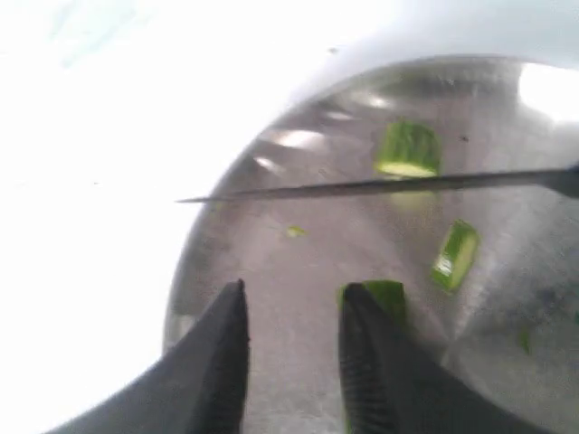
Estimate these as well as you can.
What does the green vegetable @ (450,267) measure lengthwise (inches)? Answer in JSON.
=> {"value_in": 1.2}
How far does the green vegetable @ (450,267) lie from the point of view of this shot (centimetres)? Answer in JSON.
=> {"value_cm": 19.8}
